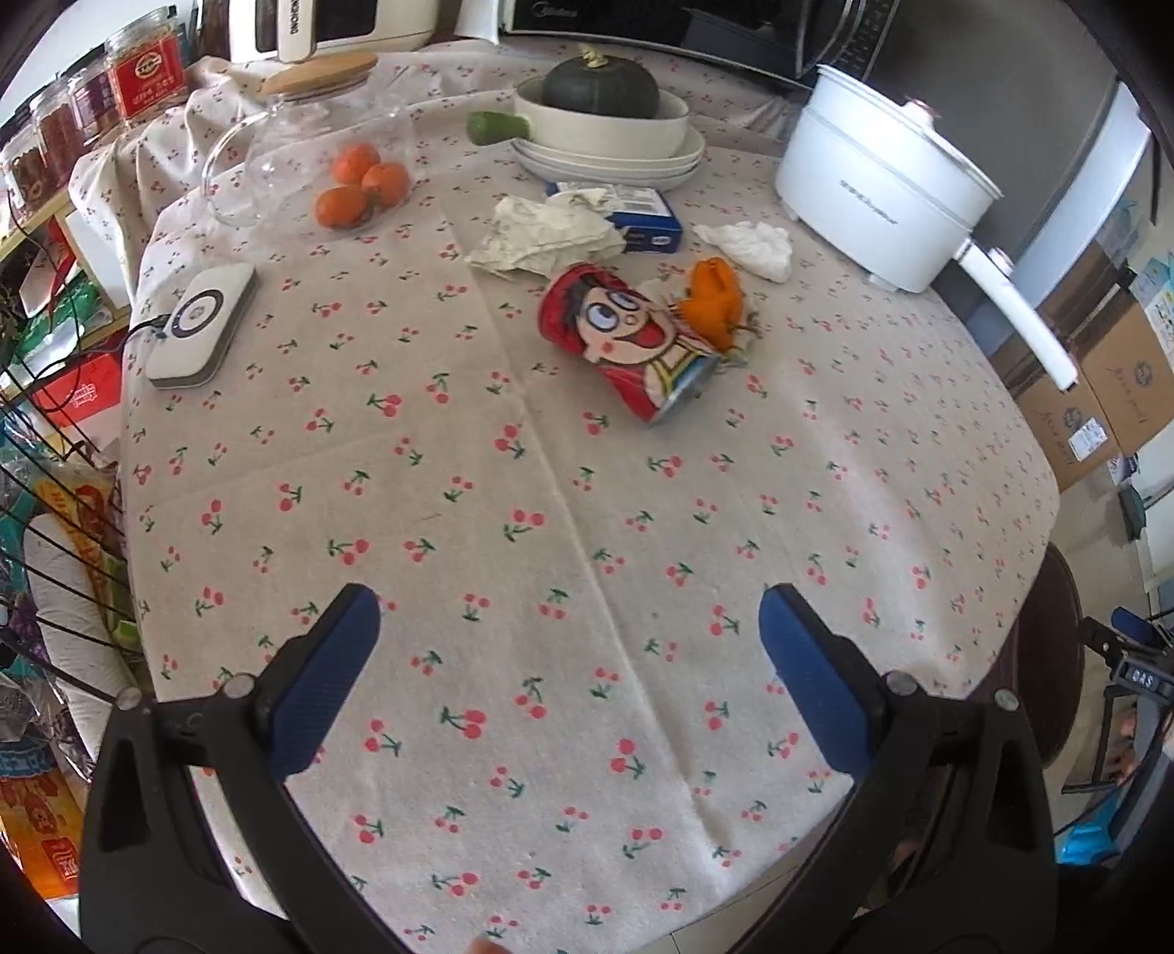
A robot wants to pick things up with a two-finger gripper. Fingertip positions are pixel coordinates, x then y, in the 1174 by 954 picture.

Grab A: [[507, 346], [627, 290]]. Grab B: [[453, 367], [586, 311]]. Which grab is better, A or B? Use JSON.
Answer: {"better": "A", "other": "finger_hits_object"}

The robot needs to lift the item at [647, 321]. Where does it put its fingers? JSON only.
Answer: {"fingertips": [[619, 451], [722, 368]]}

